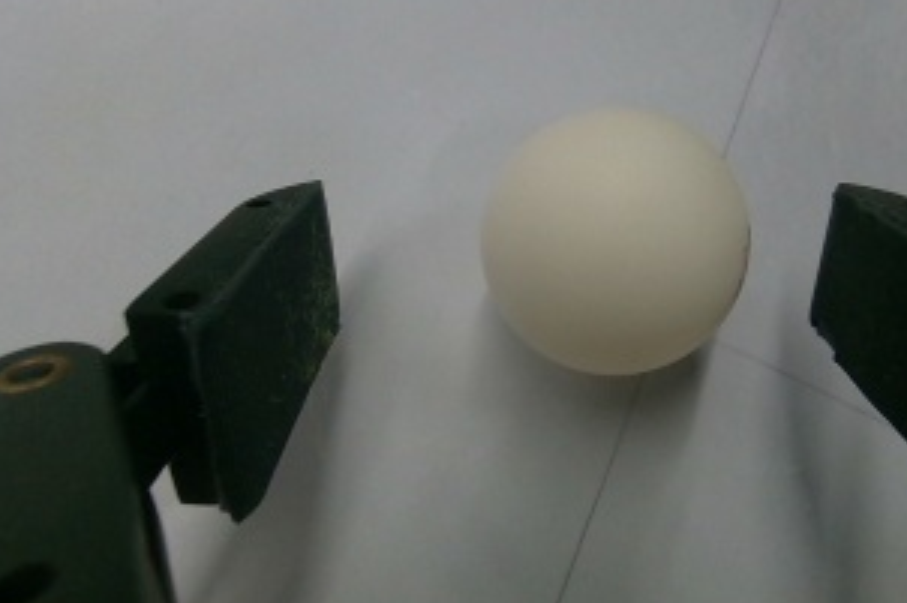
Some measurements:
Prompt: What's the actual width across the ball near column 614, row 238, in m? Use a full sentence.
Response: The width across the ball near column 614, row 238 works out to 0.04 meters.

